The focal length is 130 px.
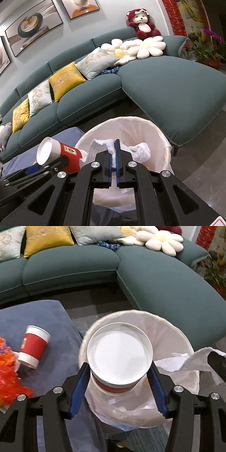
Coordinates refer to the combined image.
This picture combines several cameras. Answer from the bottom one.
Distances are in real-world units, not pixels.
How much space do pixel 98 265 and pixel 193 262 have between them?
3.178 ft

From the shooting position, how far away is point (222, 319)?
1.901 ft

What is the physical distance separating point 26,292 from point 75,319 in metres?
0.435

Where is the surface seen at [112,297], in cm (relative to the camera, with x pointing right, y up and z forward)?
(-1.1, 37.0, 112.8)

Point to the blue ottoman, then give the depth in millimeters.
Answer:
[10,319], 343 millimeters

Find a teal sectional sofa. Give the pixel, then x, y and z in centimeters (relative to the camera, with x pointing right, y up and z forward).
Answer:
[74, 270], at (-25.7, 44.4, 74.9)

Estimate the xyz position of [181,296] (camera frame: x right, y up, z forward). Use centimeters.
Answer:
(36.2, 22.3, 60.2)

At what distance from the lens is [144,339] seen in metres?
0.101

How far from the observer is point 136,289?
26.18 inches

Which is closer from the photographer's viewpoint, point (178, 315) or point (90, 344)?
point (90, 344)

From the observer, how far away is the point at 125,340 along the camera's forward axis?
101 millimetres

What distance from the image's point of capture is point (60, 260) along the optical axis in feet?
2.308

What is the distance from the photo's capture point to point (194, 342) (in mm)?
485

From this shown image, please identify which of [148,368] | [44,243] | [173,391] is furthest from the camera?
[44,243]

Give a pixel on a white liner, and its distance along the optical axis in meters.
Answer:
(176,338), 0.295 meters

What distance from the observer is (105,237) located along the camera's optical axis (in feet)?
2.778

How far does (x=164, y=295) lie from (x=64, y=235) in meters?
0.930

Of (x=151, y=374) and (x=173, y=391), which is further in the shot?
(x=151, y=374)

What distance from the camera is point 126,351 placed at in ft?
0.321

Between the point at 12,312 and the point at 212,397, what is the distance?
20.98 inches
